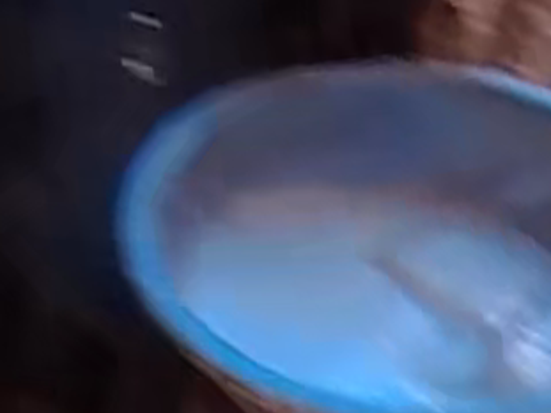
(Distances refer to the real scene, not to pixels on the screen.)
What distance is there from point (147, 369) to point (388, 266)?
15.77 inches

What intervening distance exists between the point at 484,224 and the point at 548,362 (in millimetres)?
170

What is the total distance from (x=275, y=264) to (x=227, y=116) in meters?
0.184

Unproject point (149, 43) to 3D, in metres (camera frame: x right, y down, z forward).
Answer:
(-0.189, -0.245, 1.924)

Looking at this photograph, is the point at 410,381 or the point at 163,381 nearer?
the point at 410,381

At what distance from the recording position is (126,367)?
1657 mm

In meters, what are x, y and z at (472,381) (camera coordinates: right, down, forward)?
(0.202, 0.181, 1.312)

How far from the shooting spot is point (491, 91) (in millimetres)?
1402

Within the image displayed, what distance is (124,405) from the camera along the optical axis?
1664mm

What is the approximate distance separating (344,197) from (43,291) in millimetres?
502

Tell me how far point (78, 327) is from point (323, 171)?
1.436 feet

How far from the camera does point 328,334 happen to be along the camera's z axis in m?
1.370

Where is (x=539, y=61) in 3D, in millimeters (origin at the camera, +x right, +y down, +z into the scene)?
(464, -255, 2264)

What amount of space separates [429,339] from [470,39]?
0.476 metres

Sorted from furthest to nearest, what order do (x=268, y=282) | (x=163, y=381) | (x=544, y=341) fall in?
1. (x=163, y=381)
2. (x=268, y=282)
3. (x=544, y=341)

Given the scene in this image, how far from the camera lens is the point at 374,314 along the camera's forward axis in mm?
1372

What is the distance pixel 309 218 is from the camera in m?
1.454

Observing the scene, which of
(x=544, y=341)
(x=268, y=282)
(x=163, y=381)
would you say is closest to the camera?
(x=544, y=341)

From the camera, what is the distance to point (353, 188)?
147.3 centimetres

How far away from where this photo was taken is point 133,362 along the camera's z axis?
64.66 inches

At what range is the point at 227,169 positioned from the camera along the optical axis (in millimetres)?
1481
